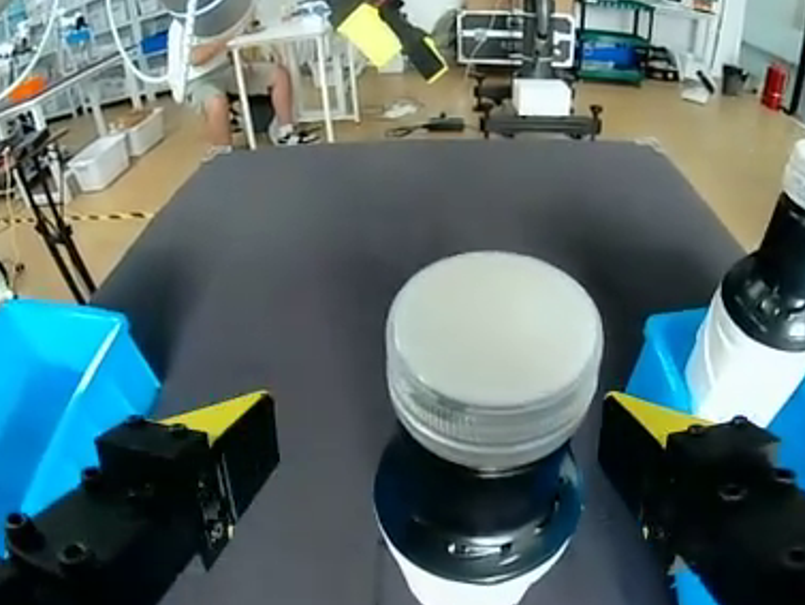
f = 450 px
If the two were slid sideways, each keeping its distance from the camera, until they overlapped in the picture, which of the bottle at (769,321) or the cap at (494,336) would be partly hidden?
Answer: the bottle
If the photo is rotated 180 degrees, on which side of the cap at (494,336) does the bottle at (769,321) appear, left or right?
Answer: left
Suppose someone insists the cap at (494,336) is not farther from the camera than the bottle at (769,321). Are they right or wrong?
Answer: right
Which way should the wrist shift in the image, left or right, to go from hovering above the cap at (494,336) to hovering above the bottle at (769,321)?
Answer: right
